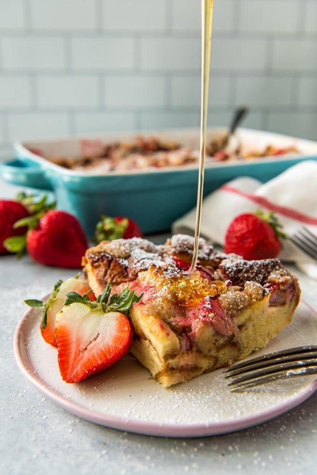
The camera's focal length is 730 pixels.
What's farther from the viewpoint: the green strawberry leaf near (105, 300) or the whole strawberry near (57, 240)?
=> It would be the whole strawberry.
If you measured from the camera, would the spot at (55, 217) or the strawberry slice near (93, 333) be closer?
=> The strawberry slice near (93, 333) is nearer.
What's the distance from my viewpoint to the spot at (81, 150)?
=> It's roughly 0.627 m from the lens.
